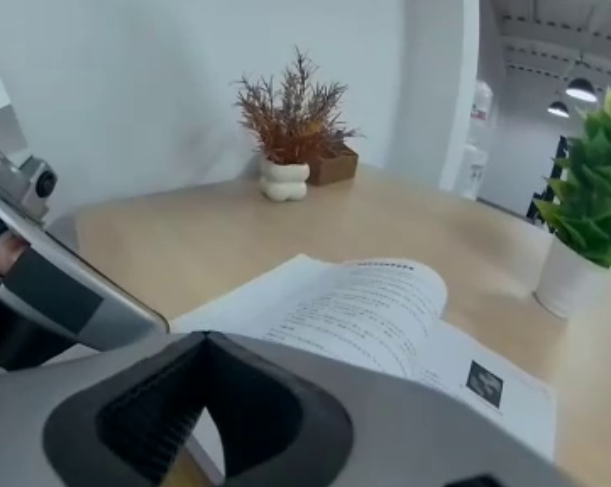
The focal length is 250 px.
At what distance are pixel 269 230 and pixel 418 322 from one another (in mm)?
263

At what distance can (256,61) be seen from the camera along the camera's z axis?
1.774 feet

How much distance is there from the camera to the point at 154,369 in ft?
0.232

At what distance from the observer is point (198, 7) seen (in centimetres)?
37.4

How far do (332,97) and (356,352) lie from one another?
1.459 ft

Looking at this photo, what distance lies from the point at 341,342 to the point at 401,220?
0.422 metres

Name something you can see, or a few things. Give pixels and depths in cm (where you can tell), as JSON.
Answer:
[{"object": "book", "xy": [368, 305], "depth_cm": 23.1}, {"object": "green potted plant", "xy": [596, 196]}]

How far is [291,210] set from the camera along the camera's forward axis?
508 mm

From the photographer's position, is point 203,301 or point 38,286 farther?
point 203,301

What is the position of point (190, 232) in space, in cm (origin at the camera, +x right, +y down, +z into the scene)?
(-17.5, -1.4, 36.9)

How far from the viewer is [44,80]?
0.224 metres

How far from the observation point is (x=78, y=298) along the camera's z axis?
72 millimetres

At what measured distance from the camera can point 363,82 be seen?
91.4 cm

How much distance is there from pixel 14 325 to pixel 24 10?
1.696 ft

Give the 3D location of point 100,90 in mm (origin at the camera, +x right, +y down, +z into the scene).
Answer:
(-355, -283, 311)

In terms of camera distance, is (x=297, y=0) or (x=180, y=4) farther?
(x=297, y=0)

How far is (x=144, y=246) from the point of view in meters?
0.311

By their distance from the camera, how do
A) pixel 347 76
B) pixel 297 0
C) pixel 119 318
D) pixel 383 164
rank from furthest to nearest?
1. pixel 383 164
2. pixel 347 76
3. pixel 297 0
4. pixel 119 318
